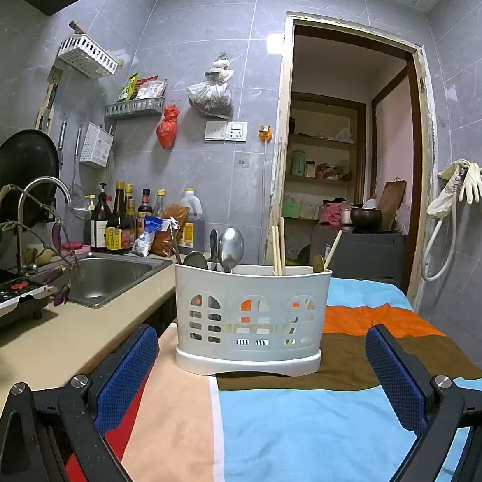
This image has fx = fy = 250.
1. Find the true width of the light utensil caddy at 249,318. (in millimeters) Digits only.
173
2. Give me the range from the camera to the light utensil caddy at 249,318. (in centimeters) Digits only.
27
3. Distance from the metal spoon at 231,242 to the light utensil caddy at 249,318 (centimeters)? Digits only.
11
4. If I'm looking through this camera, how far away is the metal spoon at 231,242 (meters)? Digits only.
0.34
